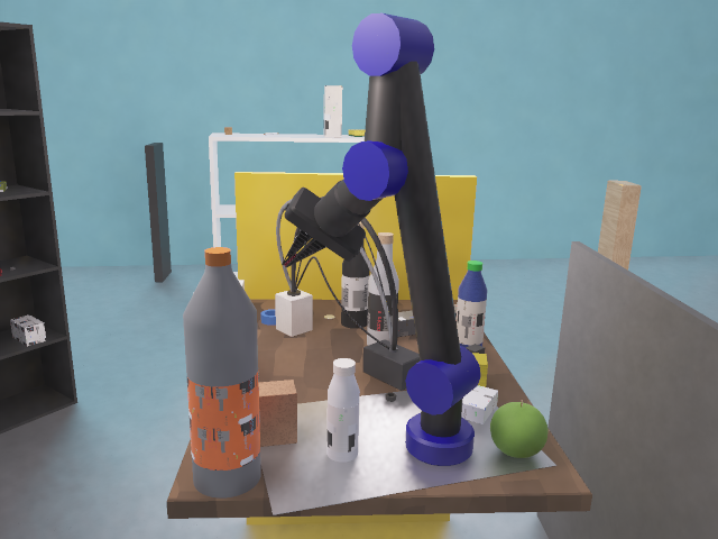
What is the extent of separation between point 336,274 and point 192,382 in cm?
77.0

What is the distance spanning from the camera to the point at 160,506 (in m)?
1.727

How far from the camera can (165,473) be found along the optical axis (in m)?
1.878

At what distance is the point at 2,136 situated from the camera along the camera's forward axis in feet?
6.883

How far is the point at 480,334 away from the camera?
120.4cm

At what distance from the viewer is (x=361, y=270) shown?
1.278 m

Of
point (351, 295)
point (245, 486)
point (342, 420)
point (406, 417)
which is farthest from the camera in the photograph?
point (351, 295)

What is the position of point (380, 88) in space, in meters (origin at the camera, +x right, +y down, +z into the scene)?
(0.028, -0.229, 0.763)

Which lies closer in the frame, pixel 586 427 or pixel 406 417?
pixel 406 417

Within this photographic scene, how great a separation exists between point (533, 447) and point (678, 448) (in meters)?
0.395

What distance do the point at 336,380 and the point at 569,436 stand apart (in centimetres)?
93.1

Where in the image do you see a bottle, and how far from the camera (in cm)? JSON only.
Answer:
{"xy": [343, 412], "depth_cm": 81.6}

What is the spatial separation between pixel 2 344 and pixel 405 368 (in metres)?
1.714

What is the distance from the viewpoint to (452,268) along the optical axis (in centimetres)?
148.6

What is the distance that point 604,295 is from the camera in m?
1.330

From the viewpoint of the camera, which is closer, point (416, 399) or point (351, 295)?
point (416, 399)

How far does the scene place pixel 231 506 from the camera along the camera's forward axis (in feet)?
2.498

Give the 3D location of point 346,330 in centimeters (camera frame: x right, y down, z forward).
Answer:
(-2.8, 13.2, 130.0)
